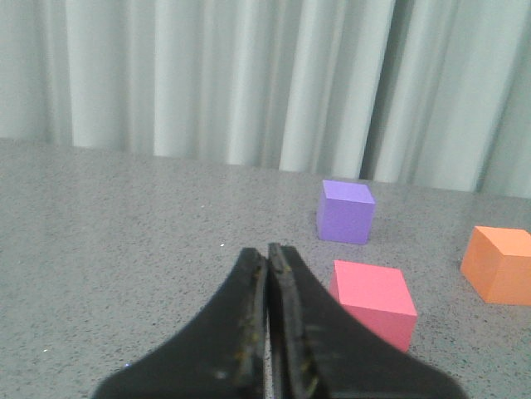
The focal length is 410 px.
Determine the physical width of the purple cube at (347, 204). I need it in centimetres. Just about 6.9 centimetres.
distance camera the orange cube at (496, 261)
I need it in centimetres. Roughly 42.3 centimetres from the viewpoint.
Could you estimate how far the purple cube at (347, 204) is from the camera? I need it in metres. Maybe 0.498 metres.
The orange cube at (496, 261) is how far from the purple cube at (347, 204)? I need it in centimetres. approx 16.6 centimetres
